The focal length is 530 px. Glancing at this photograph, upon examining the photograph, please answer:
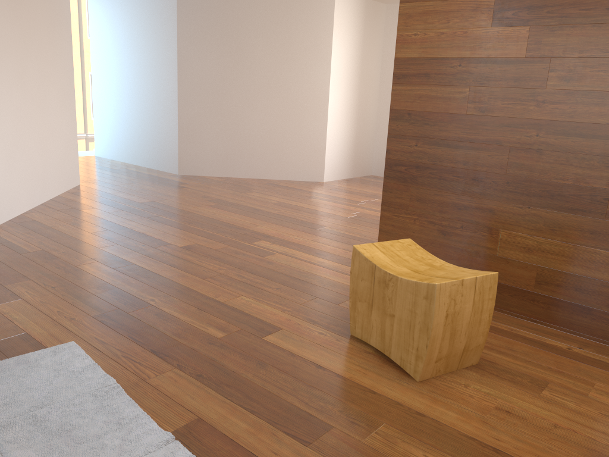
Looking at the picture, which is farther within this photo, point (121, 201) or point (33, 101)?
point (121, 201)

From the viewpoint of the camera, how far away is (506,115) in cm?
266

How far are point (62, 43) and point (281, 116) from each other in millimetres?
2522

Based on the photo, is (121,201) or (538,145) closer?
(538,145)

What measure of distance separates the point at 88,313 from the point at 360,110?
5.19 meters

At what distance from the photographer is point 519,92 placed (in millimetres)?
2604

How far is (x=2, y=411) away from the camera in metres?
1.76

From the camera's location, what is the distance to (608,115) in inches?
93.4

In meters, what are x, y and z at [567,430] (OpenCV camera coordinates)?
(0.92, 0.70, 1.84)

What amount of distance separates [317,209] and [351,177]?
7.16 ft

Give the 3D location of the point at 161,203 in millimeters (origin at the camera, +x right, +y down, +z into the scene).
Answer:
(-1362, -241, 5024)

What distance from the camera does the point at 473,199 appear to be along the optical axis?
9.33ft

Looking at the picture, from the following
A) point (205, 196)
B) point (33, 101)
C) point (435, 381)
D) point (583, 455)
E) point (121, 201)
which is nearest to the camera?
point (583, 455)

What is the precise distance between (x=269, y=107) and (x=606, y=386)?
16.7ft

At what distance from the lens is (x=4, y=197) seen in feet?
13.3

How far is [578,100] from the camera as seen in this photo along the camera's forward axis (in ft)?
8.00

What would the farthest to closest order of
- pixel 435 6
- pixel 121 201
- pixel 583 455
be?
pixel 121 201
pixel 435 6
pixel 583 455

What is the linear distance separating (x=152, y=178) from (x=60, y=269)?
3.29m

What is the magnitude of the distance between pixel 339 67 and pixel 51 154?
3.46 metres

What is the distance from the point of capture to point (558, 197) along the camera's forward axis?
2.56 m

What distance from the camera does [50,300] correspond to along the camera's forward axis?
2.69 meters

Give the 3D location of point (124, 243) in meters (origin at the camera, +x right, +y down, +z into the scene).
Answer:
(-1.26, 0.11, 3.70)

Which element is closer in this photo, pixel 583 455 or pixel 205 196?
pixel 583 455
